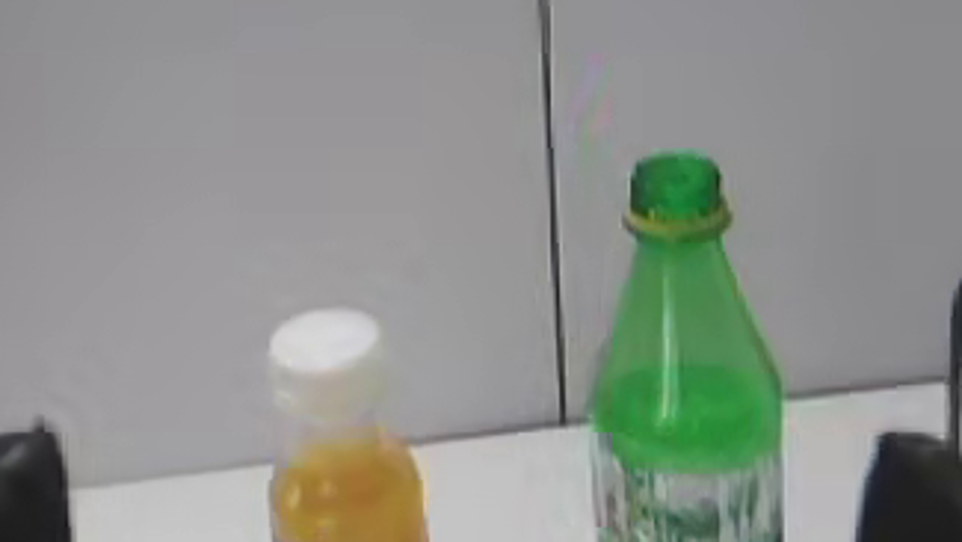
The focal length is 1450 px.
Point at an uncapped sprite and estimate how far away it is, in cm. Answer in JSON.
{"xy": [685, 525], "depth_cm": 45.3}
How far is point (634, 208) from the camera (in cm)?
44.7
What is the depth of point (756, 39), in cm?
68.0
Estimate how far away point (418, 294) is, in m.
0.722
